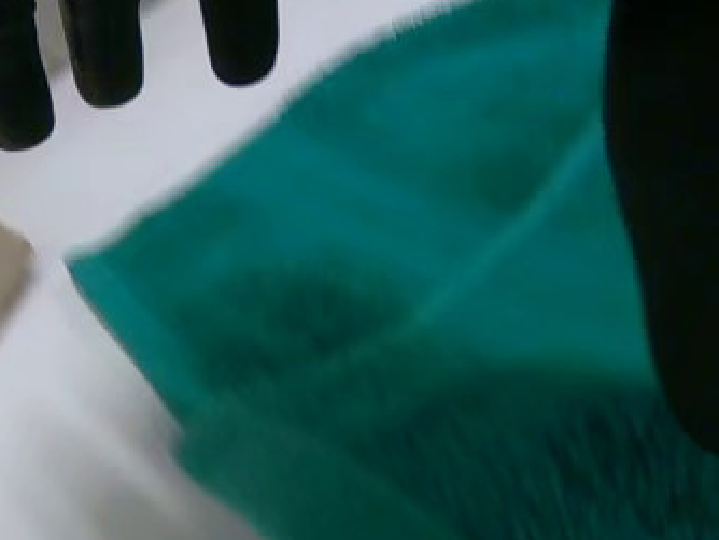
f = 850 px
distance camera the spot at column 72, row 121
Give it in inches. 19.6 in
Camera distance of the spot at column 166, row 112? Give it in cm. 42.3 cm
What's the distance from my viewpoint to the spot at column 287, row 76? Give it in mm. 388 mm
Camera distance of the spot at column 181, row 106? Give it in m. 0.422 m
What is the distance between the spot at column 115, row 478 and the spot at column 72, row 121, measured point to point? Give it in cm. 33.9 cm
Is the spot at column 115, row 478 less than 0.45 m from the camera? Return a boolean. true
